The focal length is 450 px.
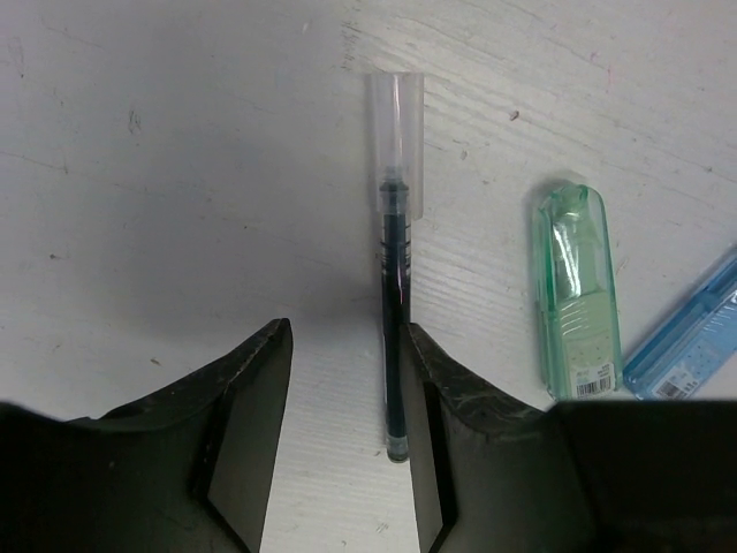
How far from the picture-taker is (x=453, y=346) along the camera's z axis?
168 mm

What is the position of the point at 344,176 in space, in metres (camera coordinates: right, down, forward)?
(-0.005, -0.032, 0.140)

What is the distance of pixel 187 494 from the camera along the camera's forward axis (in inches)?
2.62

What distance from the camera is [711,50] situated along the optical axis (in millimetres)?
134

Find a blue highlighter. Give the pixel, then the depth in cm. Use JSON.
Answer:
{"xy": [691, 334], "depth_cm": 16.3}

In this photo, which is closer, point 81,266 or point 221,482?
point 221,482

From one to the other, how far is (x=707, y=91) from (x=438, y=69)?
0.086m

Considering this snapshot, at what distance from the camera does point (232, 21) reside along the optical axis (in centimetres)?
12.0

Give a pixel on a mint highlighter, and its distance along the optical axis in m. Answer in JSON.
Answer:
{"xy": [576, 294], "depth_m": 0.150}

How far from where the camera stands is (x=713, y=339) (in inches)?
6.38

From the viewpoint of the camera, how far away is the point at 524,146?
0.141 m

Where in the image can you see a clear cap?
[399,138]

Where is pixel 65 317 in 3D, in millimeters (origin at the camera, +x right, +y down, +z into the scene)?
(-99, 12, 150)

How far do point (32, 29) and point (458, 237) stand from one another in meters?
0.134

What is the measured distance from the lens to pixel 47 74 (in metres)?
0.122

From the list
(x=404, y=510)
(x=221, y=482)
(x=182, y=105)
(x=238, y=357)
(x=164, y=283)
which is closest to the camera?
(x=221, y=482)

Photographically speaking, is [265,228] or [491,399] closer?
[491,399]

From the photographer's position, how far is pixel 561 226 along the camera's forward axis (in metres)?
0.143

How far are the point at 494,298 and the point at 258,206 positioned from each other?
3.45 inches

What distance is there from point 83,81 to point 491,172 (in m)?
0.121
